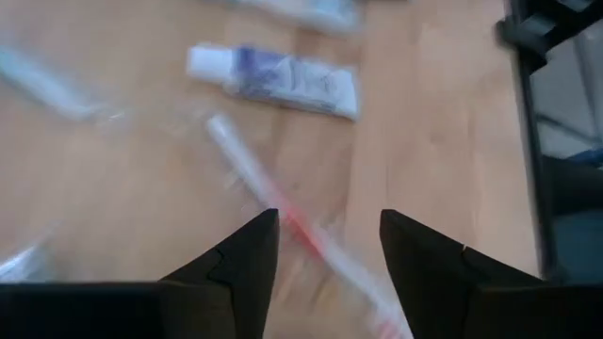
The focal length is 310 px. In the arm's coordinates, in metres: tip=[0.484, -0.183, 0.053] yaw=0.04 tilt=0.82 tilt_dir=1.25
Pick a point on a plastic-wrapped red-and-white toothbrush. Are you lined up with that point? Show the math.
Plastic-wrapped red-and-white toothbrush: at (311, 239)
Where the gripper would land if it went straight down: (288, 247)
Error right in the picture ≈ 0.012 m
Error up in the picture ≈ 0.006 m
Picture right, in the arm's axes = (cos(yaw), sin(yaw)) = (cos(0.04), sin(0.04)) = (0.999, 0.040)
Picture up, in the arm's axes = (-sin(yaw), cos(yaw)) = (-0.040, 0.999)
Move = error right × picture right + error up × picture up = 0.012 × (0.999, 0.040) + 0.006 × (-0.040, 0.999) = (0.012, 0.006) m
Goal = tip + move = (0.484, -0.183) + (0.012, 0.006) = (0.496, -0.177) m
Distance to move = √(0.012² + 0.006²) = 0.013 m
Lined up (within 0.02 m)? 0.013 < 0.02, so yes
